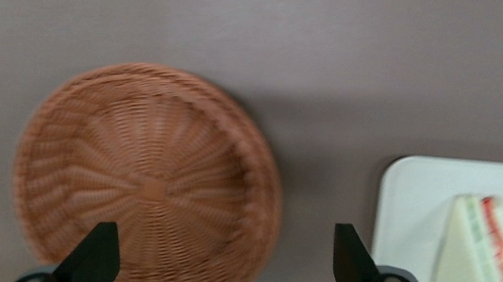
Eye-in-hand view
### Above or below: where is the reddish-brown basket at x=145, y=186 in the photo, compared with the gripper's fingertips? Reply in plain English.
The reddish-brown basket at x=145, y=186 appears above the gripper's fingertips in the photo.

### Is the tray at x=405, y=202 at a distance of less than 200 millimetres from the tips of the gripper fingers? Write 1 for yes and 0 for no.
0

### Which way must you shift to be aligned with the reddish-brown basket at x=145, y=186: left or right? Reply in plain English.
Left for the reddish-brown basket.

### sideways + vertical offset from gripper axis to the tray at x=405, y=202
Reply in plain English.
It's 188 millimetres right and 97 millimetres down.

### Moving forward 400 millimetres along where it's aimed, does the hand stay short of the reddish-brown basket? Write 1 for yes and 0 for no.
0

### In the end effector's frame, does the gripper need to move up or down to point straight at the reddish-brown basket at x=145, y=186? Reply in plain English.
You'd move down.

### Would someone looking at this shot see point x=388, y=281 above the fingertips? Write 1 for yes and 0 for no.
0.

